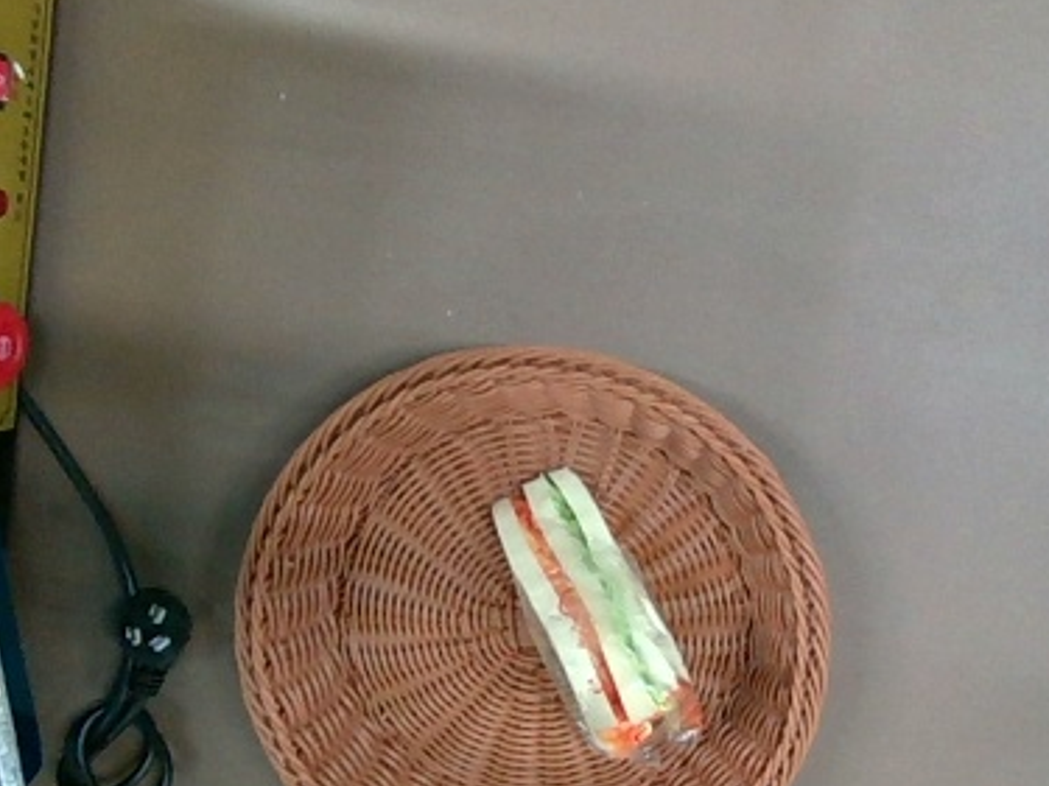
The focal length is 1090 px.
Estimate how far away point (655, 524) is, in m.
0.56
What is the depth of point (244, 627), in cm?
53.6
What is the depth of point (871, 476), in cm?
57.2
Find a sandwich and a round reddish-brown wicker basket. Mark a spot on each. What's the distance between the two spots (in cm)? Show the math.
Sandwich: pixel (597, 619), depth ≈ 48.6 cm
Round reddish-brown wicker basket: pixel (387, 627), depth ≈ 57.6 cm
Difference in the image plane ≈ 11.9 cm
Depth difference = 57.6 - 48.6 = 9.0 cm
Total distance = sqrt(difference in the image plane^2 + depth difference^2) = sqrt(11.9^2 + 9.0^2) = 14.9 cm
